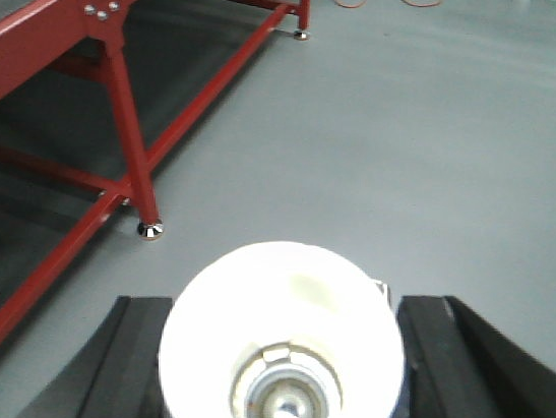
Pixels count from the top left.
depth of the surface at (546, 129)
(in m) 1.880 meters
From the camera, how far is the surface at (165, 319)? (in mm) 116 millimeters
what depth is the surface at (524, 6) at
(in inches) 101.0 inches
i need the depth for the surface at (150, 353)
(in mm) 108 millimeters
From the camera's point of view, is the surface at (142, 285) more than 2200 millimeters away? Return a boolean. false
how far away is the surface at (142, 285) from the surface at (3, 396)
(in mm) 397 millimeters
